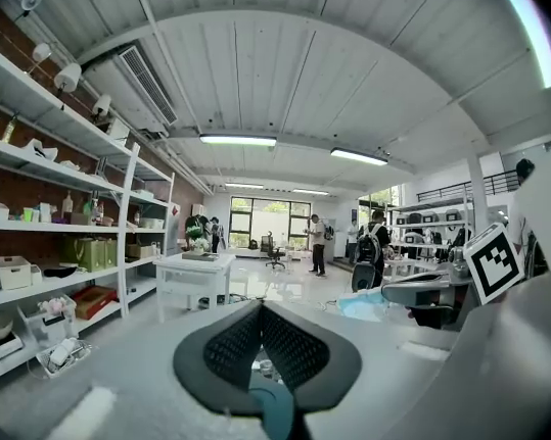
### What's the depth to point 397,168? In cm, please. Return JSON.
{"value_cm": 303.3}

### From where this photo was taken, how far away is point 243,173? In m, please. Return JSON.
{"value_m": 4.342}

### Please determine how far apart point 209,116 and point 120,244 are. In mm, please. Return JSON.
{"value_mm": 2249}

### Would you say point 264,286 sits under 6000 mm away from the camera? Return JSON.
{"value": true}

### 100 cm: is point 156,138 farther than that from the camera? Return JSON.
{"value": true}

